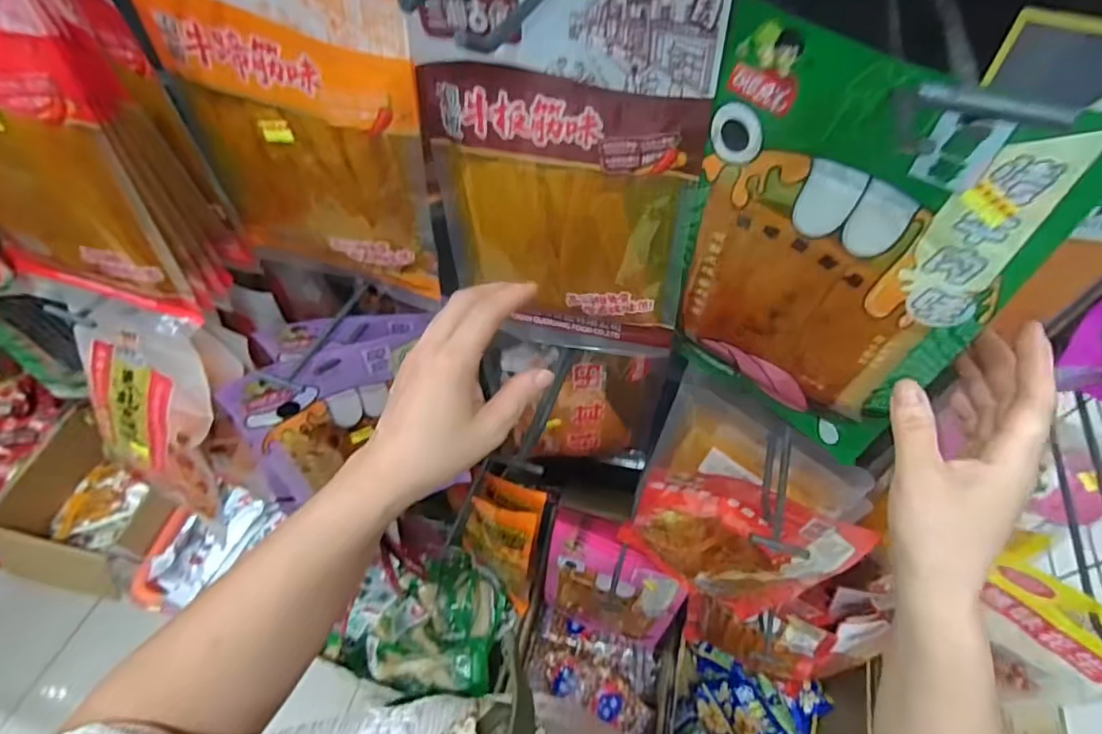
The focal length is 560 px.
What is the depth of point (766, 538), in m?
0.51
